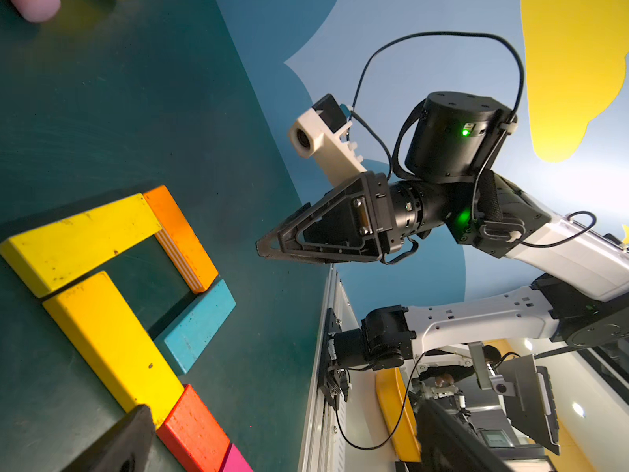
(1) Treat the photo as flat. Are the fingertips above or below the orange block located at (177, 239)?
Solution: The fingertips appear below the orange block located at (177, 239) in the photo.
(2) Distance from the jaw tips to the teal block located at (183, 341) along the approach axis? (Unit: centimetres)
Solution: Still 7.9 cm.
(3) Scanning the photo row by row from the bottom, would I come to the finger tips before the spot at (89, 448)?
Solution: No.
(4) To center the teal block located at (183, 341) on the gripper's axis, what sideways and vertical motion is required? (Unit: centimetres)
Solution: The in-plane displacement from the gripper axis to the teal block located at (183, 341) amounts to 7.2 cm to the left and 5.0 cm down.
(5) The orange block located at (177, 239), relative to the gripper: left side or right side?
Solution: Left, that's it.
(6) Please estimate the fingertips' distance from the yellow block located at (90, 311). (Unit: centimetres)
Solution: The yellow block located at (90, 311) is 11.4 cm away.
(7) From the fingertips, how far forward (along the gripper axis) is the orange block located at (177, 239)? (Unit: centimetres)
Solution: Roughly 13.0 cm ahead of the tips.
